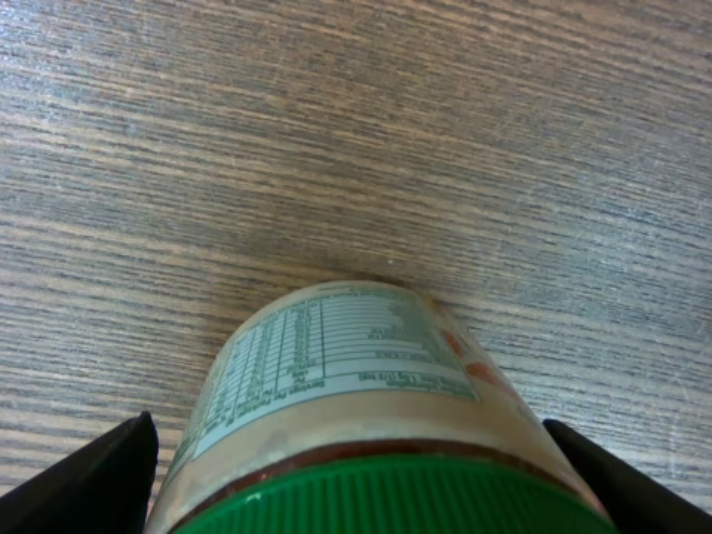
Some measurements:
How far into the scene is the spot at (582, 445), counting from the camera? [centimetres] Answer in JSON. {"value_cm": 8.0}
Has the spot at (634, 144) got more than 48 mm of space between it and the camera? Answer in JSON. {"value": true}
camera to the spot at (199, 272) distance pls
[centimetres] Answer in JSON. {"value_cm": 10.5}
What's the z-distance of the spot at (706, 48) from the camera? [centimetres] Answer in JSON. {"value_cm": 10.1}
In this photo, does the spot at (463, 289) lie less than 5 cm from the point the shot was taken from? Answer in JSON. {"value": false}
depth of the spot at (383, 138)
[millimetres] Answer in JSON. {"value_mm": 100}
